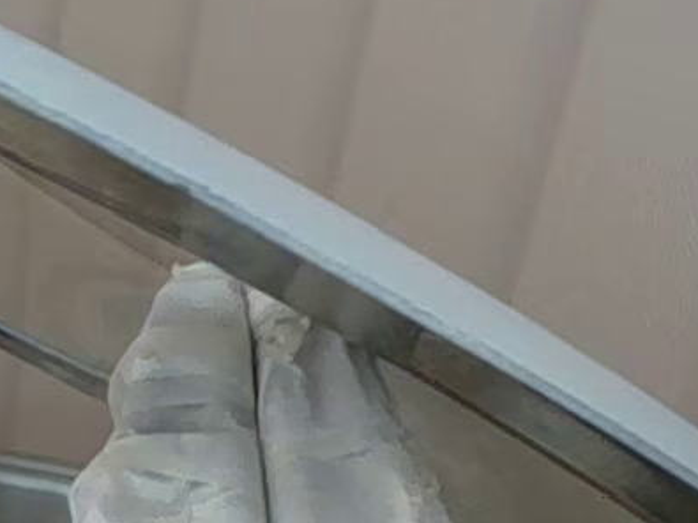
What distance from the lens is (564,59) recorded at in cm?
32.9

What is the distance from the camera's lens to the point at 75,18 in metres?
0.404

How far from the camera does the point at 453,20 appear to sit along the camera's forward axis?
0.341 meters

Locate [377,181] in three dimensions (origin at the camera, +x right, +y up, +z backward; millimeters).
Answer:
(7, 24, -360)

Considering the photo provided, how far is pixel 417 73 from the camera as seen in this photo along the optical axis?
349mm

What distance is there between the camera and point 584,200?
33.3cm

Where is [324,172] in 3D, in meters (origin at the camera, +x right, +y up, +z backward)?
(-0.009, 0.028, -0.368)

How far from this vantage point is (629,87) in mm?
323

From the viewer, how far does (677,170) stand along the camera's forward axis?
32.0cm

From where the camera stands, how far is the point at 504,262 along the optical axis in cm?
34.7

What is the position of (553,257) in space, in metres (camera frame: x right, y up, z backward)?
(0.056, 0.001, -0.339)

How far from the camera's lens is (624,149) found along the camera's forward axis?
325mm

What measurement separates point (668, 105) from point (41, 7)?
222mm
